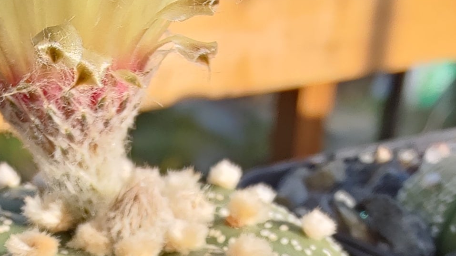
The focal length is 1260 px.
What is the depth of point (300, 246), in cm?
21.2
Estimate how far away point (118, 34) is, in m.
0.19
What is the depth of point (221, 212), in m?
0.22
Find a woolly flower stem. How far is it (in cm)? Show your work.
Position in the image: (73, 132)
Edge pixels: (29, 74), (116, 194)
Size in the image = √((116 − 29)² + (194 − 74)²) = 148 px
Actual size ≈ 2.3 cm
Depth = focal length × actual size ÷ size in the image = 1260 × 2.3 ÷ 148 = 19.6 cm
